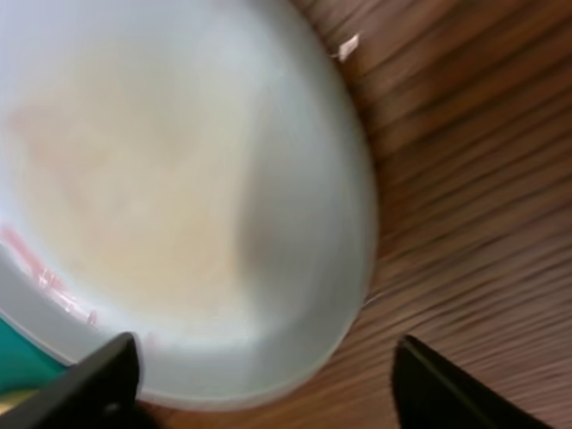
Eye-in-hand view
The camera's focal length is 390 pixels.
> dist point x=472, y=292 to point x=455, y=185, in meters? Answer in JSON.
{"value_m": 0.040}
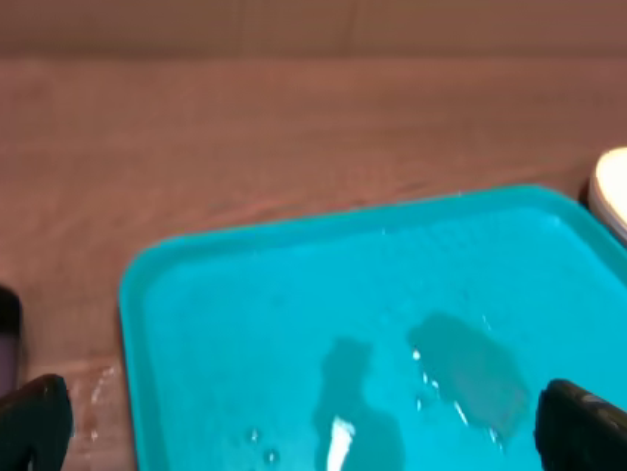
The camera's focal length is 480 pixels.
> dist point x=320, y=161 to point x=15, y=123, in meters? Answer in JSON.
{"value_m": 0.285}
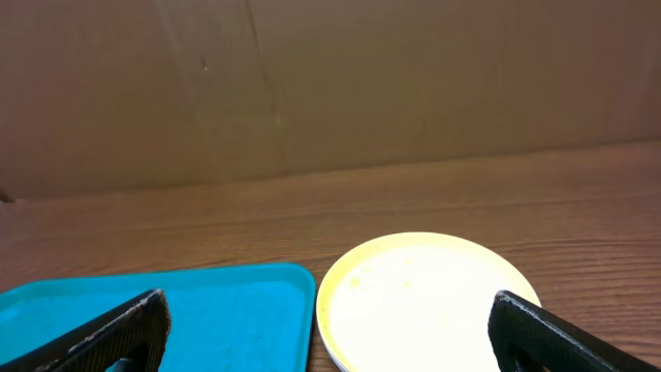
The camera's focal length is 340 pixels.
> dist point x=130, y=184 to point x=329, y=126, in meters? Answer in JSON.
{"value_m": 0.459}
